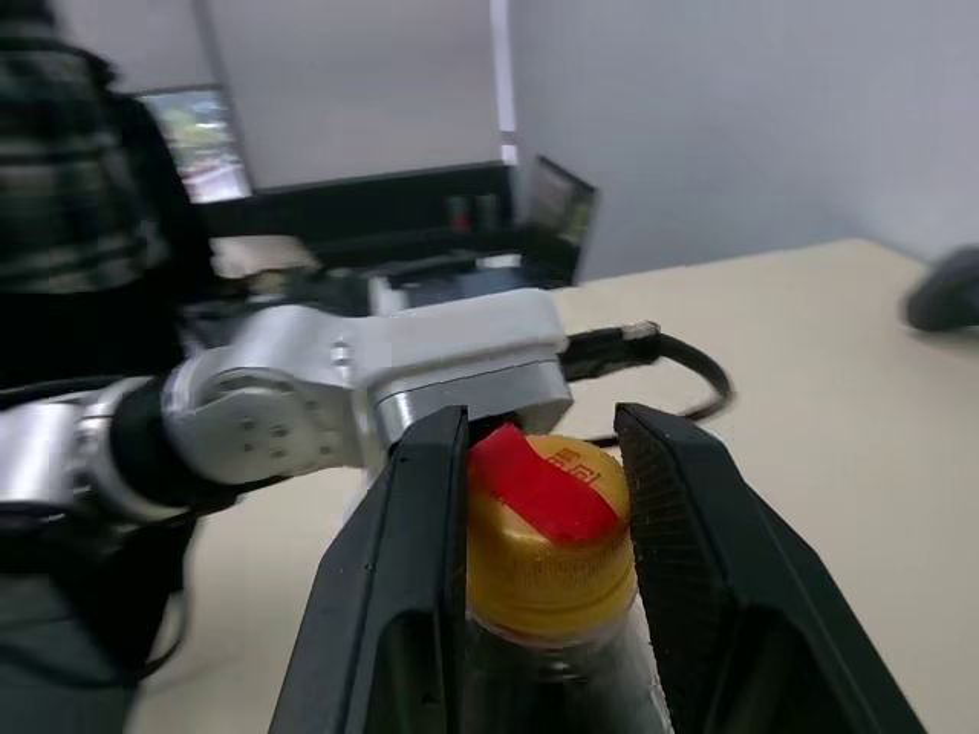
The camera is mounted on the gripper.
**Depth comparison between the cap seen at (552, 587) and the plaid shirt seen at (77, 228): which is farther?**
the plaid shirt

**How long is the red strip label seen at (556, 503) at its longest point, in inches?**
approx. 0.9in

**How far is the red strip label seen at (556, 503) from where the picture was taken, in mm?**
approx. 89mm

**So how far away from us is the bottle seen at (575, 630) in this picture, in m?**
approx. 0.090m

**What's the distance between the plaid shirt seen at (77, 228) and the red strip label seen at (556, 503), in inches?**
approx. 38.7in

